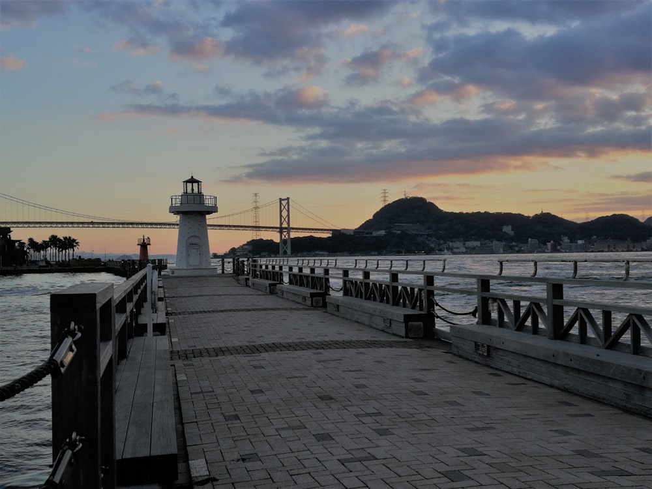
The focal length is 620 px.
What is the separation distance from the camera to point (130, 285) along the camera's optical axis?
21.8 ft

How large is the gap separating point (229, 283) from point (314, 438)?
88.0 feet

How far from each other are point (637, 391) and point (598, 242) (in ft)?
146

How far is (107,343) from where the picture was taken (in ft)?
9.97

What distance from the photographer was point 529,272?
28.8 feet

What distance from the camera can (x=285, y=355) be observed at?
8766mm

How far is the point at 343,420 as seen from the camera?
5305mm

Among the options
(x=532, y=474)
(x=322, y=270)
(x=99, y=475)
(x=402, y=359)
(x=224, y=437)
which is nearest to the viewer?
(x=99, y=475)

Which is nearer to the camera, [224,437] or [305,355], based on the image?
[224,437]

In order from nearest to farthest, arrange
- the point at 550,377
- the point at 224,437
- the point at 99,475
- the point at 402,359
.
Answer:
the point at 99,475 → the point at 224,437 → the point at 550,377 → the point at 402,359

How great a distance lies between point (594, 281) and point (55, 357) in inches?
256

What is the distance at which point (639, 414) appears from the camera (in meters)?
5.50

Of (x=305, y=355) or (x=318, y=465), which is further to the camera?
(x=305, y=355)

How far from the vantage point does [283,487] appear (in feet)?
12.6

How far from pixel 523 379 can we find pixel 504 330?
1.36 meters

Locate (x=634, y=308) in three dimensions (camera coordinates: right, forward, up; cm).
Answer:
(298, 599, -62)

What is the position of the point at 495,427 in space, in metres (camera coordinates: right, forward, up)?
(1.40, 5.11, -1.51)

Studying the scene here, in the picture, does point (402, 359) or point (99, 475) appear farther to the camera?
point (402, 359)

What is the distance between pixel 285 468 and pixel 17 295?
140 feet

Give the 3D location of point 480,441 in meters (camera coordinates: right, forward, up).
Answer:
(1.17, 4.71, -1.49)

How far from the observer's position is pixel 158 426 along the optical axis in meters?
3.91

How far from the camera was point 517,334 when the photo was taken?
798cm

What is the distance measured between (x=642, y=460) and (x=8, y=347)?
15.7 metres
